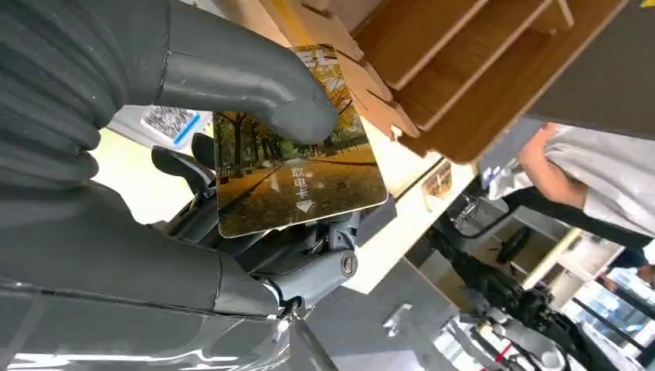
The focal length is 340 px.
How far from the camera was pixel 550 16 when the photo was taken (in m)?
0.18

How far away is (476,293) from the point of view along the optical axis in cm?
179.5

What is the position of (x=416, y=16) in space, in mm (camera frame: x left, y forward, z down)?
(-44, 165, -85)

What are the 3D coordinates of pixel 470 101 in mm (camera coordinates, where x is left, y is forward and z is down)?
(-87, 203, -53)

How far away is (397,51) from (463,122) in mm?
67

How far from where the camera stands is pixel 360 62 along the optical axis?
0.16 m

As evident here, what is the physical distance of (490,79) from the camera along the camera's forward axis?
0.662ft

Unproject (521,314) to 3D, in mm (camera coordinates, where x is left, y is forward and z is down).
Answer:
(-968, 1656, 631)

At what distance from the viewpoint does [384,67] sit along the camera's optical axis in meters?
0.16

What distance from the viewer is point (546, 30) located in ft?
0.63

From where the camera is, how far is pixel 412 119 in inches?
6.97

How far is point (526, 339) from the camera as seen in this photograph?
1.55 m

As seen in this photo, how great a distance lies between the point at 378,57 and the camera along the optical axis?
167mm
